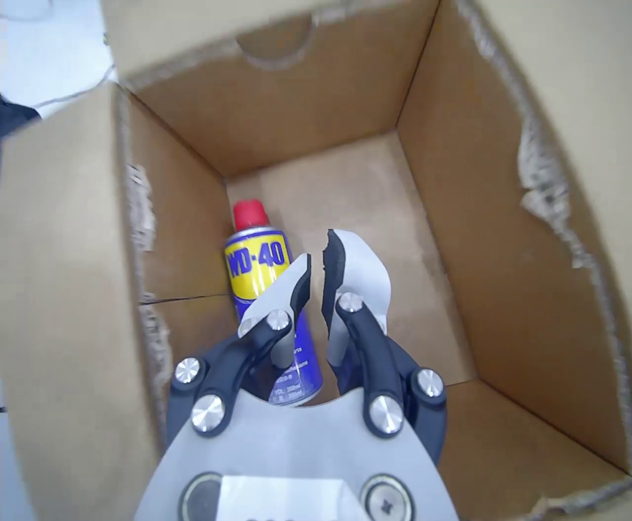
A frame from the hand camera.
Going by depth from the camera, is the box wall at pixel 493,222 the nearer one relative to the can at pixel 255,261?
yep
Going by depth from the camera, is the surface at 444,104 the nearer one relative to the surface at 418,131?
yep
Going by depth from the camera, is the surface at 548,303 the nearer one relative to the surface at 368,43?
yep
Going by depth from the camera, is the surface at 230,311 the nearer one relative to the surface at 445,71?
nope
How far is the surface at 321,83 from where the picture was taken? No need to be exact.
206 mm
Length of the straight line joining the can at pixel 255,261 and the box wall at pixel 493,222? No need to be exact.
190 mm
